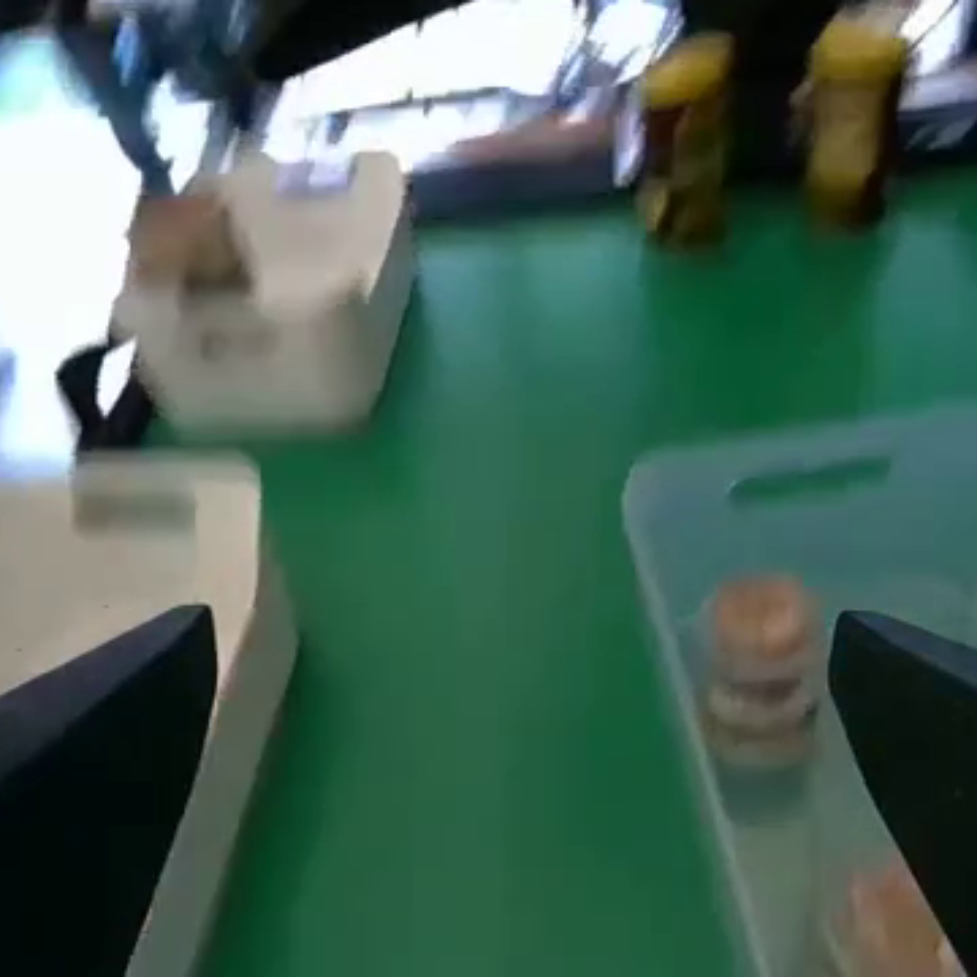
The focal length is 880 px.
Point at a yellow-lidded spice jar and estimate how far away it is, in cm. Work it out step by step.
Position in the image: (856, 52)
Endpoints: (812, 118), (898, 131)
Size in pixels = √((898 - 812)² + (131 - 118)²) = 87 px
Physical size ≈ 4.7 cm
Distance from the camera = focal length · physical size / size in pixels = 880 · 4.7 / 87 = 47.5 cm
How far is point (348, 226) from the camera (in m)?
0.581
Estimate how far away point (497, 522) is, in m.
0.407
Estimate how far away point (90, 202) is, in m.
3.032
